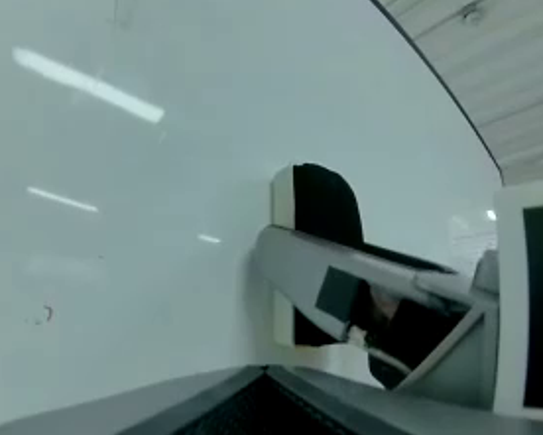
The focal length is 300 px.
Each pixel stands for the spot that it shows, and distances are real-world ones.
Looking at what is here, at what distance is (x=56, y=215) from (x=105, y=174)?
1.22 inches

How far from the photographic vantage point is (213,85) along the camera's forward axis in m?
0.186

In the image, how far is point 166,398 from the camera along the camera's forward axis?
0.075 m

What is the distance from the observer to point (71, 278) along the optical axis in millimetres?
115

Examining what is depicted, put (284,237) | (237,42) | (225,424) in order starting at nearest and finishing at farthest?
(225,424), (284,237), (237,42)

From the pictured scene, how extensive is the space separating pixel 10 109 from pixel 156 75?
82 mm

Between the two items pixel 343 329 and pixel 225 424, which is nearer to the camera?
pixel 225 424

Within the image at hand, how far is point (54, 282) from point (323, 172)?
0.162 meters

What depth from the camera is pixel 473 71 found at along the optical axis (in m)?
1.825

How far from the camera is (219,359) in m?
0.151

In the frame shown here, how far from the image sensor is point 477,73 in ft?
6.000

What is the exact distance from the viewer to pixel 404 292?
0.096 metres

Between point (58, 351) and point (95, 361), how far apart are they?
1.7 centimetres

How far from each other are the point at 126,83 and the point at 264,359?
180 millimetres

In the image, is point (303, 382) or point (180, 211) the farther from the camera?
point (180, 211)

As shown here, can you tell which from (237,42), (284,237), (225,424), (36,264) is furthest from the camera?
(237,42)

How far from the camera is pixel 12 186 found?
10.6 cm

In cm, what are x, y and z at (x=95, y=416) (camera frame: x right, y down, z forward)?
(-4.6, 5.2, 6.1)

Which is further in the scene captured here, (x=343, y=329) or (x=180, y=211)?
(x=180, y=211)

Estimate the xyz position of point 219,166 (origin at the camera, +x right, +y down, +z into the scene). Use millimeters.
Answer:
(-31, -31, 176)

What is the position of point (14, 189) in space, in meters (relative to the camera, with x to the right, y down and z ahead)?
(-0.113, -0.013, 0.106)

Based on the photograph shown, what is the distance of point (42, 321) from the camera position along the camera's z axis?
0.103 meters

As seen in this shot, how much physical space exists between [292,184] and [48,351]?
6.02 inches
